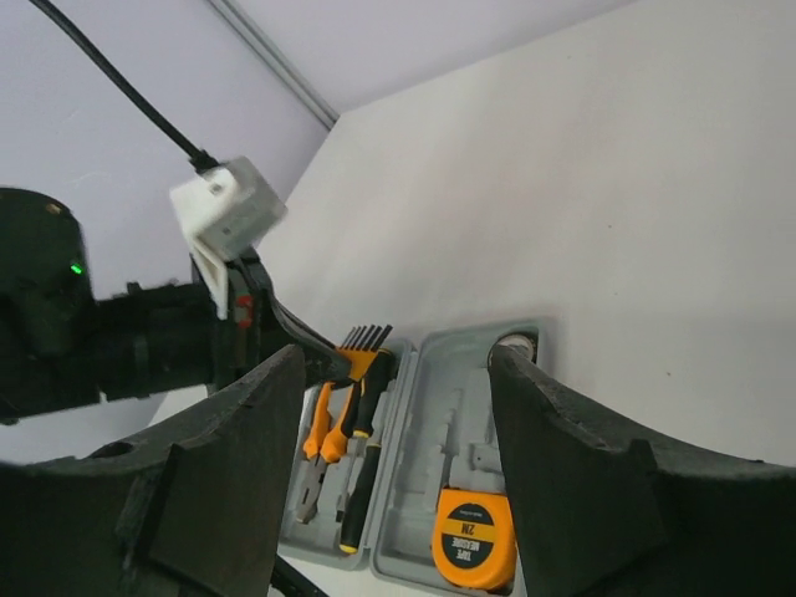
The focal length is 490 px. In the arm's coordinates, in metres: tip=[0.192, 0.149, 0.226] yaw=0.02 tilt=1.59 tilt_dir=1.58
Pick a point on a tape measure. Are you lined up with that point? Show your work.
Tape measure: pixel (474, 546)
Spot straight below the gripper: (622, 519)
Offset right in the image ≈ -0.088 m
Offset up in the image ≈ -0.007 m
Image right, in the arm's axes = (cos(yaw), sin(yaw)) = (cos(0.02), sin(0.02)) = (1.000, 0.020)
Image up, in the arm's axes = (-sin(yaw), cos(yaw)) = (-0.020, 1.000)
Move = offset right * image right + offset up * image up = -0.088 * (1.000, 0.020) + (-0.007) * (-0.020, 1.000) = (-0.088, -0.009) m
Target = tip + move = (0.192, 0.149) + (-0.088, -0.009) = (0.104, 0.140) m
Distance to move = sqrt((-0.088)^2 + (-0.009)^2) = 0.088 m
Lined up (within 0.02 m)? 0.088 >= 0.02, so no
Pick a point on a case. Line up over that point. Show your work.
Case: pixel (435, 407)
Spot straight below the gripper: (622, 519)
Offset right in the image ≈ -0.125 m
Offset up in the image ≈ 0.112 m
Image right, in the arm's axes = (cos(yaw), sin(yaw)) = (cos(0.02), sin(0.02)) = (1.000, 0.020)
Image up, in the arm's axes = (-sin(yaw), cos(yaw)) = (-0.020, 1.000)
Move = offset right * image right + offset up * image up = -0.125 * (1.000, 0.020) + 0.112 * (-0.020, 1.000) = (-0.127, 0.110) m
Target = tip + move = (0.192, 0.149) + (-0.127, 0.110) = (0.065, 0.259) m
Distance to move = sqrt((-0.127)^2 + 0.110^2) = 0.168 m
Already lined up (within 0.02 m)? 0.168 >= 0.02, so no
